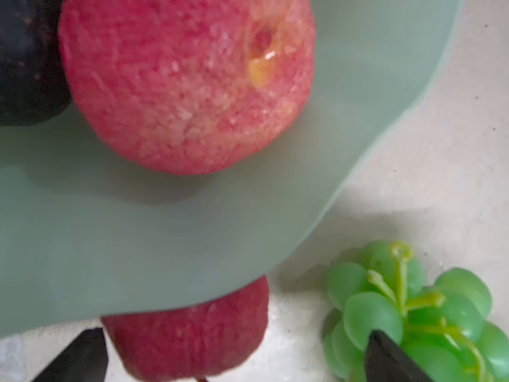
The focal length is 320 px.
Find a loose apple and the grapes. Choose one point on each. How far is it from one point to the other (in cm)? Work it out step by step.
Loose apple: pixel (188, 349), depth ≈ 8.9 cm
Grapes: pixel (439, 337), depth ≈ 10.5 cm
Difference across the image ≈ 8.0 cm
Depth difference = 10.5 - 8.9 = 1.6 cm
Straight-line distance = sqrt(difference across the image^2 + depth difference^2) = sqrt(8.0^2 + 1.6^2) = 8.2 cm
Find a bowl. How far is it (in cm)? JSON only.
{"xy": [138, 267], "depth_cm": 8.1}
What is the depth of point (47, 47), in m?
0.08
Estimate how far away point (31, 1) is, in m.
0.07
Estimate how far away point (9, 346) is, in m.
0.13
